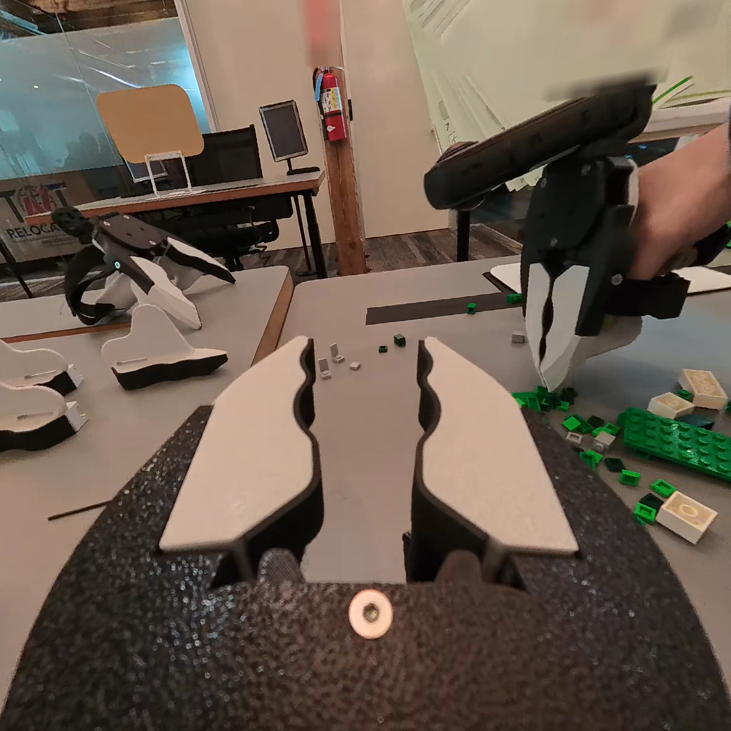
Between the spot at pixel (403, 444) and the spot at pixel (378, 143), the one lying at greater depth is the spot at pixel (378, 143).
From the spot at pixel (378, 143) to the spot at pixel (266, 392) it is 385 cm.
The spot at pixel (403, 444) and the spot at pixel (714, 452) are 17 cm apart.
